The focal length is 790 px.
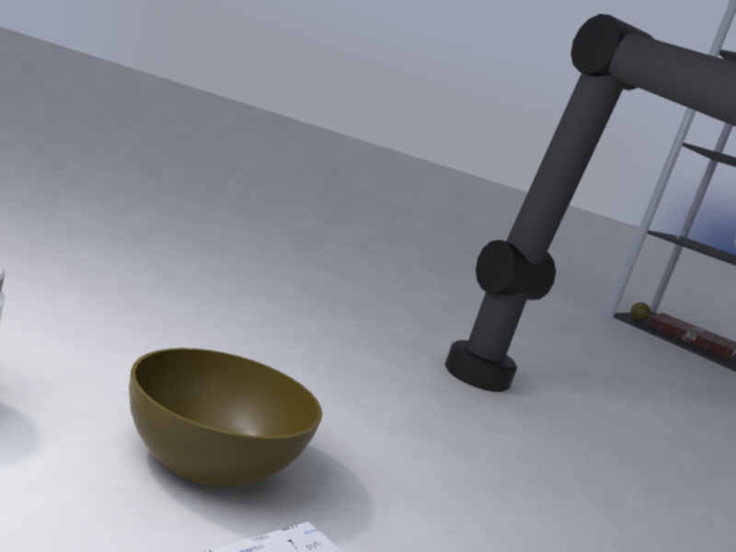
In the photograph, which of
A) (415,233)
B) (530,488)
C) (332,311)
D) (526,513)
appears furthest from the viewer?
(415,233)

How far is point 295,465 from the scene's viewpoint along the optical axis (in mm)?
648

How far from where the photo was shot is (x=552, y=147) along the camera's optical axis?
0.93 metres

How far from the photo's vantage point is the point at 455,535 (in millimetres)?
620

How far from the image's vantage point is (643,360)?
1431 mm

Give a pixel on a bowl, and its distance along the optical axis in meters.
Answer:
(222,406), 0.657 meters

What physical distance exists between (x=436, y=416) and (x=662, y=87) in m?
0.41

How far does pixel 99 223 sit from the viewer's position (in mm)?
1180

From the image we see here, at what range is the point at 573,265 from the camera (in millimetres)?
2386

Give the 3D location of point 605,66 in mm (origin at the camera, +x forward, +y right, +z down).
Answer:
(875, 263, -231)

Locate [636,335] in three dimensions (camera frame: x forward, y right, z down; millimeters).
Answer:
(1635, 554, 123)

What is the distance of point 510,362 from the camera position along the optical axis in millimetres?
1014

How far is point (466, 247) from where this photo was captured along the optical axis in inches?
81.81

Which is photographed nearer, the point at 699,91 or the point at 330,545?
the point at 330,545

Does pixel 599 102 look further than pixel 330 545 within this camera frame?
Yes

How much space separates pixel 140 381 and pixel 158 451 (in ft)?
0.24

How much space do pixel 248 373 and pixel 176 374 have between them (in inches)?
2.36

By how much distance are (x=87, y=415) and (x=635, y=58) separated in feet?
2.08
